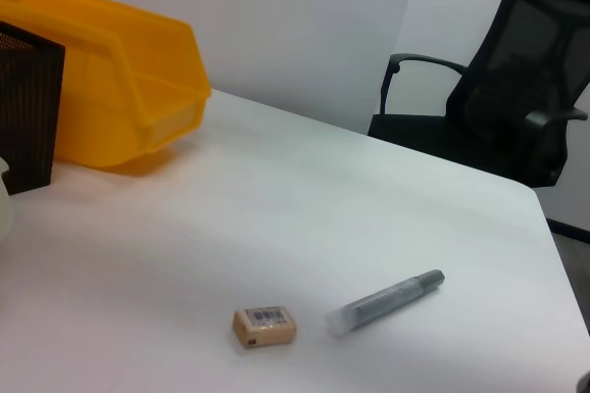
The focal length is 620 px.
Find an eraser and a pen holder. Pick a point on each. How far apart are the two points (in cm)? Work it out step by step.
Eraser: at (266, 326), depth ~ 35.3 cm
Pen holder: at (25, 106), depth ~ 43.4 cm
Difference across the image ~ 21.7 cm
Depth difference = 43.4 - 35.3 = 8.1 cm
Straight-line distance = sqrt(difference across the image**2 + depth difference**2) = sqrt(21.7**2 + 8.1**2) = 23.2 cm
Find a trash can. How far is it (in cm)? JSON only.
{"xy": [123, 97], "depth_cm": 49.0}
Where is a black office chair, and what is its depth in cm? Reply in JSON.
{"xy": [521, 87], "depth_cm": 218.7}
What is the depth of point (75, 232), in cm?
42.7
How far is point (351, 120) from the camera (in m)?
0.90
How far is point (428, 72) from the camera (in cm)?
273.8
